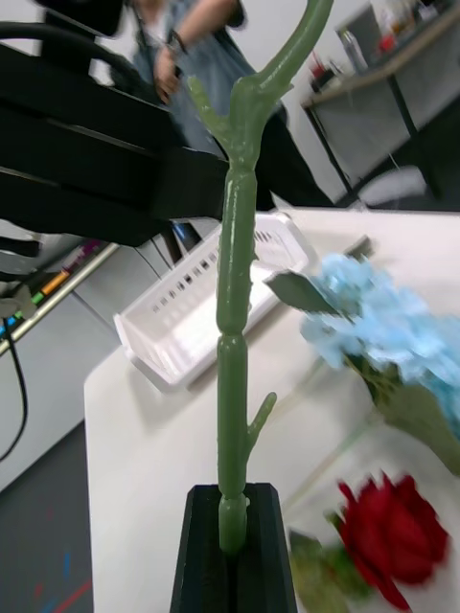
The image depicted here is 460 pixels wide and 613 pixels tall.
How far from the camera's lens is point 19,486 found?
238.7 cm

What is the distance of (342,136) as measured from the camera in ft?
7.991

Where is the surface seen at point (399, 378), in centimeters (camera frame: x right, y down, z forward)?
(15.3, 6.3, 33.0)

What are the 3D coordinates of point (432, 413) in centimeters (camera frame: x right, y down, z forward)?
(16.7, 8.5, 30.0)

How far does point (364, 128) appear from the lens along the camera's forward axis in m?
2.438

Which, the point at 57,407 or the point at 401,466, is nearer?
the point at 401,466

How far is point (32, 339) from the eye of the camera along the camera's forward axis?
7.112 ft

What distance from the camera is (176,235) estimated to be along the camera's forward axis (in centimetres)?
119.2

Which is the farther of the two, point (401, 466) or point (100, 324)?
point (100, 324)

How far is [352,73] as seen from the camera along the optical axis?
2.004 m

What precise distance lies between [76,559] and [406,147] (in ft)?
9.845

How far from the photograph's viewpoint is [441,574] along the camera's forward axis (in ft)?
0.901

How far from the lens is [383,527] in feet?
0.861

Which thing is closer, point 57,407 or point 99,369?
point 99,369

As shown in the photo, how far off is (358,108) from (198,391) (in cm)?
239.7

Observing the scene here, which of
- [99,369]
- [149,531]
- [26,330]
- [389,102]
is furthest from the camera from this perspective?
[389,102]

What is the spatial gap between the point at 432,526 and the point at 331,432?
14.9 cm

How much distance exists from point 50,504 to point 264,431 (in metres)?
2.053

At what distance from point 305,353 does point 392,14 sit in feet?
8.045

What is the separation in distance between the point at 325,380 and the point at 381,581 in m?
0.247

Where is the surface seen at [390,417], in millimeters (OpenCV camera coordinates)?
(159, 105, 360)

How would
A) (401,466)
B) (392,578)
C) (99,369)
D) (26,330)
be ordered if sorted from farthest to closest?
(26,330)
(99,369)
(401,466)
(392,578)

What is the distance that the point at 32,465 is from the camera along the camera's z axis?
2477 mm
